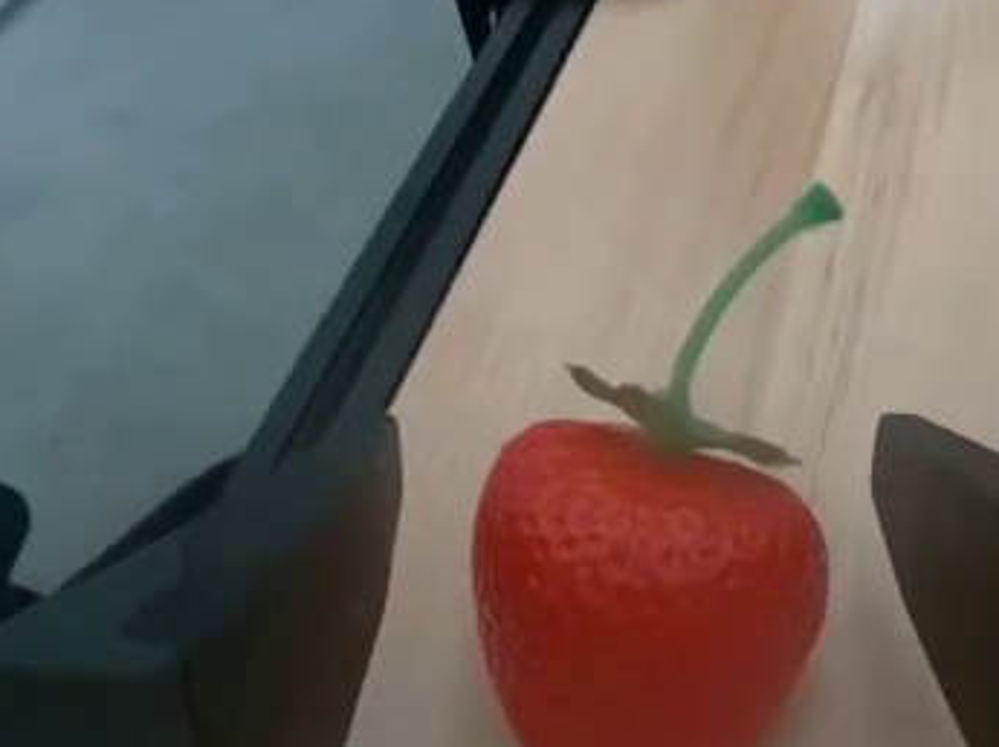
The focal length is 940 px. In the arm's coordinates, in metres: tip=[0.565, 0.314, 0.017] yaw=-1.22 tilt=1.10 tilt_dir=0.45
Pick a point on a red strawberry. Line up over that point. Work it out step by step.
Red strawberry: pixel (650, 551)
Where the gripper would land: (653, 446)
Error right in the picture ≈ 0.000 m
Error up in the picture ≈ -0.016 m
Picture right, in the arm's axes = (cos(yaw), sin(yaw)) = (cos(-1.22), sin(-1.22)) = (0.344, -0.939)
Picture up, in the arm's axes = (-sin(yaw), cos(yaw)) = (0.939, 0.344)
Move = error right × picture right + error up × picture up = 0.000 × (0.344, -0.939) + (-0.016) × (0.939, 0.344) = (-0.015, -0.006) m
New position = tip + move = (0.565, 0.314) + (-0.015, -0.006) = (0.550, 0.308) m
Length of the move = √((-0.015)² + (-0.006)²) = 0.016 m
Lined up already (within 0.02 m)? 0.016 < 0.02, so yes
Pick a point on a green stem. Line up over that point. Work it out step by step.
Green stem: pixel (812, 215)
Where the gripper would land: (653, 446)
Error right in the picture ≈ 0.027 m
Error up in the picture ≈ 0.052 m
Picture right, in the arm's axes = (cos(yaw), sin(yaw)) = (cos(-1.22), sin(-1.22)) = (0.344, -0.939)
Picture up, in the arm's axes = (-sin(yaw), cos(yaw)) = (0.939, 0.344)
Move = error right × picture right + error up × picture up = 0.027 × (0.344, -0.939) + 0.052 × (0.939, 0.344) = (0.058, -0.007) m
New position = tip + move = (0.565, 0.314) + (0.058, -0.007) = (0.623, 0.307) m
Length of the move = √(0.058² + (-0.007)²) = 0.058 m
Lined up already (within 0.02 m)? 0.058 ≥ 0.02, so no
